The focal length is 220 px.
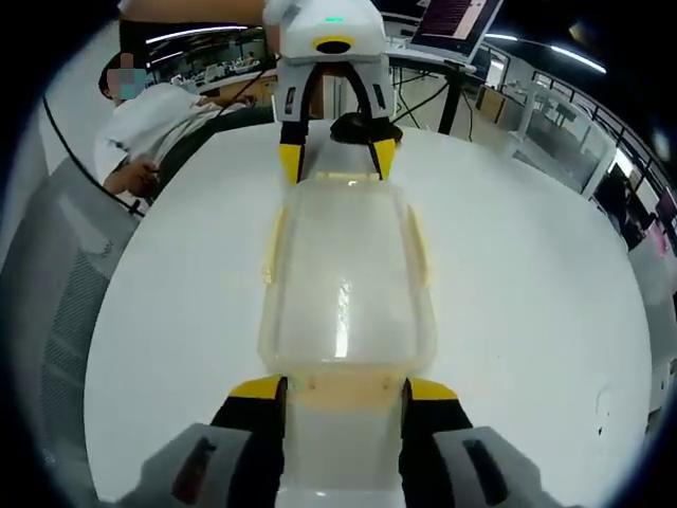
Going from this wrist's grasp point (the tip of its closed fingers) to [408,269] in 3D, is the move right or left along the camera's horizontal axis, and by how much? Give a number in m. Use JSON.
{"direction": "right", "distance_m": 0.041}

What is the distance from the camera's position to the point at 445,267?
0.547 ft

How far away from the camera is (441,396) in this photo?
80 mm

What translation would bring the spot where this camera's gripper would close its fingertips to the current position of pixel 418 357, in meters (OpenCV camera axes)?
(0.039, 0.000, 0.001)

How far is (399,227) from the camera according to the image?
0.614 feet

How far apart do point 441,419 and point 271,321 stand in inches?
4.60

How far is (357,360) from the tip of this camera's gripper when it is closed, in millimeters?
1

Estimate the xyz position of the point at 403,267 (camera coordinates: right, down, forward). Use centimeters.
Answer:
(4.9, -0.2, 16.5)

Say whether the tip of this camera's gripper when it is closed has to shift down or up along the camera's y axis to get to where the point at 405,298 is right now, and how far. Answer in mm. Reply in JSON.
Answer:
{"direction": "up", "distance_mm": 35}

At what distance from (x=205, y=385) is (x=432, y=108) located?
9.860 ft

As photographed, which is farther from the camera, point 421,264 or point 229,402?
point 421,264

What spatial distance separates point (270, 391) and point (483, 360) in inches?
5.51

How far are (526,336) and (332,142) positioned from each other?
31.9 cm

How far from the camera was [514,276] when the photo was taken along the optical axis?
16.2cm

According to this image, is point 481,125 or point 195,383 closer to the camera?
point 195,383

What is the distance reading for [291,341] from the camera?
13.5 cm

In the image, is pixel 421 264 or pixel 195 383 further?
pixel 421 264

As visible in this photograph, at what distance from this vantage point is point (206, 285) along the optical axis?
0.156 meters

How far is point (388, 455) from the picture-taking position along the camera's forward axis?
9.6 cm

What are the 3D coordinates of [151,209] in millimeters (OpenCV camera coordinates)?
(-252, -82, 212)

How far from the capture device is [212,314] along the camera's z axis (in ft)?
0.469

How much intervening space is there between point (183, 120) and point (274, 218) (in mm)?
765

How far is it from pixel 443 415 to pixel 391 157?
20.3 centimetres

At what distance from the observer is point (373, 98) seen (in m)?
0.151

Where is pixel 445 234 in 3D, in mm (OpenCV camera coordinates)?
(97, -32, 186)

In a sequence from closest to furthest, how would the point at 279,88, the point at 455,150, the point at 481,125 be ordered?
the point at 279,88 < the point at 455,150 < the point at 481,125

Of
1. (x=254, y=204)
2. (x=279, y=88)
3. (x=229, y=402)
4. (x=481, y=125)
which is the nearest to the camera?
(x=229, y=402)
